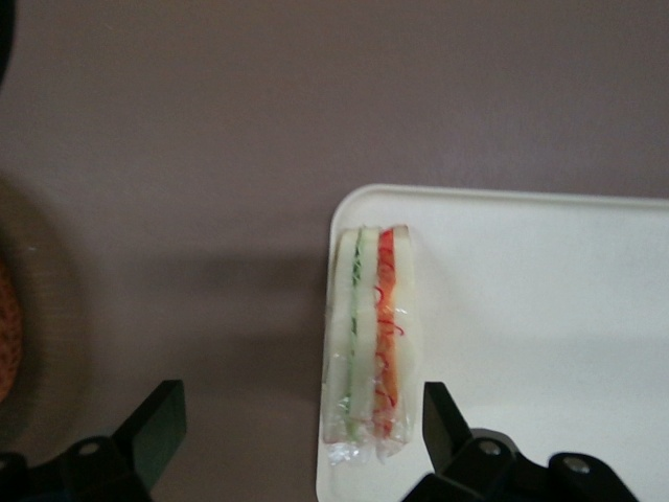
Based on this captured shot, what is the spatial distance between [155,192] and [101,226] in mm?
53

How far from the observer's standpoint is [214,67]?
30.1 cm

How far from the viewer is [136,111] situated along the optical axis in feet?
1.021

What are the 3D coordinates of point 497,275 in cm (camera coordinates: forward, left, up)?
(28.9, -11.4, -1.4)

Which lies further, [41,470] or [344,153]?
[344,153]

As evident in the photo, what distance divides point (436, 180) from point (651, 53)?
15.8 centimetres

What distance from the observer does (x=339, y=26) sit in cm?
28.7

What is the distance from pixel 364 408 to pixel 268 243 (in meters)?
0.149

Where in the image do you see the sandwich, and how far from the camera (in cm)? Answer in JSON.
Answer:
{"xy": [373, 343], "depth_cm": 23.0}

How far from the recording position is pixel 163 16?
0.302 meters

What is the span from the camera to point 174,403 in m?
0.140

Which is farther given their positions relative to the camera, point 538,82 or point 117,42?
point 117,42

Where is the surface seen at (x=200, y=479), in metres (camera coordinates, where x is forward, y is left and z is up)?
(0.334, 0.114, -0.185)

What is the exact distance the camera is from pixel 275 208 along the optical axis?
30.5 centimetres

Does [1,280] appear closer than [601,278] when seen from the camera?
No

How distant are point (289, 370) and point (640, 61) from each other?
325mm

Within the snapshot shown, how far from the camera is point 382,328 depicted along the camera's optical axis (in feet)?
0.773

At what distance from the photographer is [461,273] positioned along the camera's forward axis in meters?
0.292
